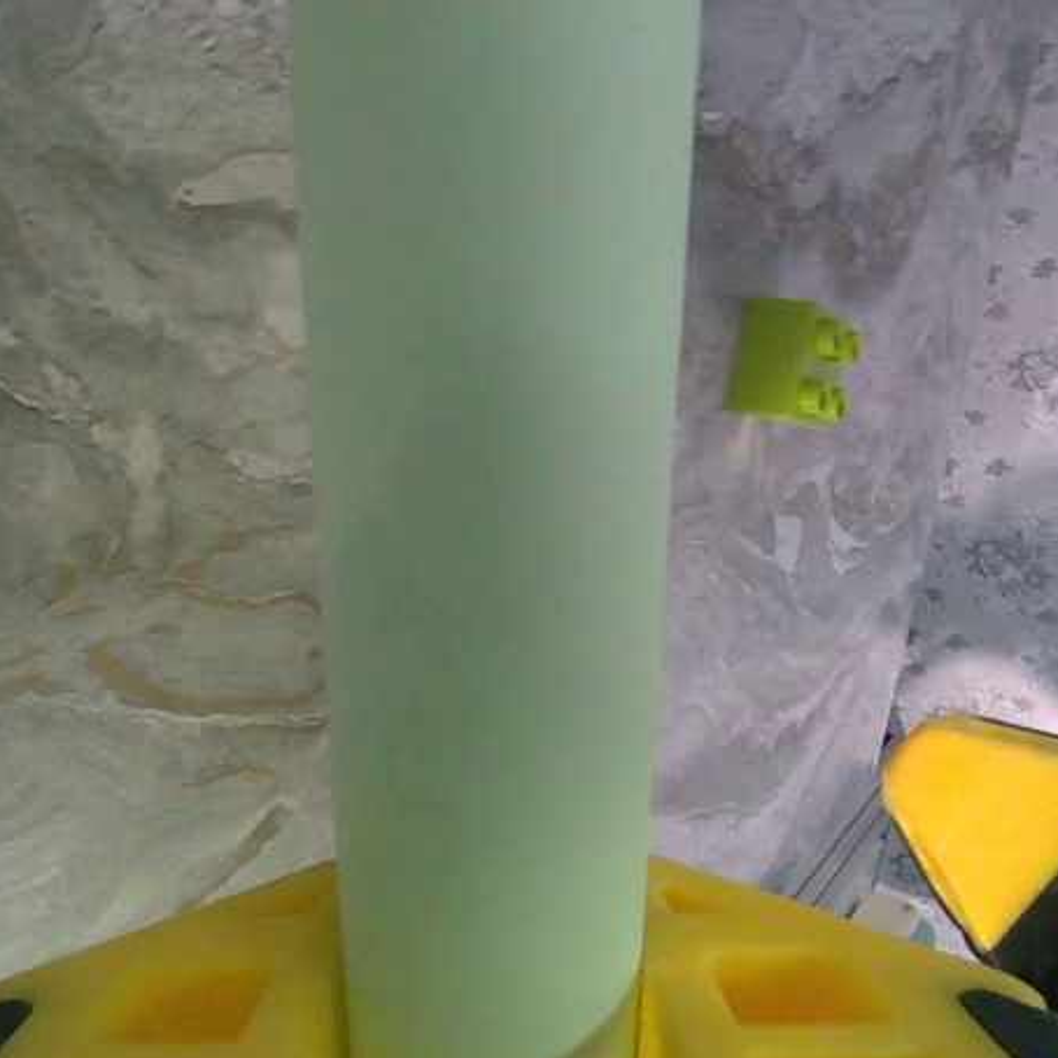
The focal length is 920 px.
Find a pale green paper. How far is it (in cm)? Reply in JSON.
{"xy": [495, 145], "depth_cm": 4.3}
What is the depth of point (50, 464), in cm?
11.1
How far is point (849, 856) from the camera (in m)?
0.561
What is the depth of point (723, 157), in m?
0.221
